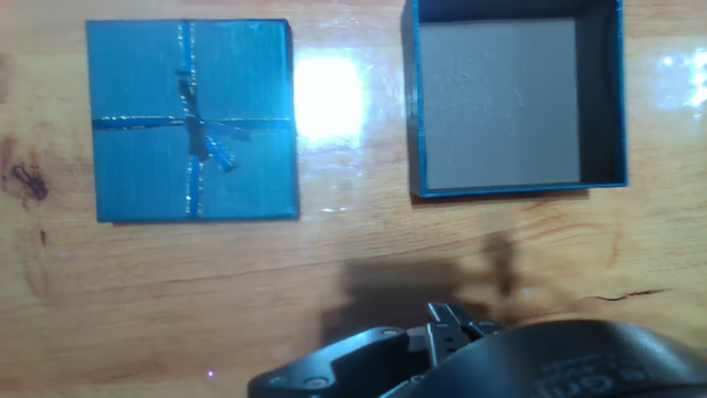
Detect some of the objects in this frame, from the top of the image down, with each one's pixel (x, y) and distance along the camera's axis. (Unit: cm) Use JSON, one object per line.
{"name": "open blue box", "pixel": [503, 95], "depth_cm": 41.7}
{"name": "open blue box", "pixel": [192, 119], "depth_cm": 38.0}

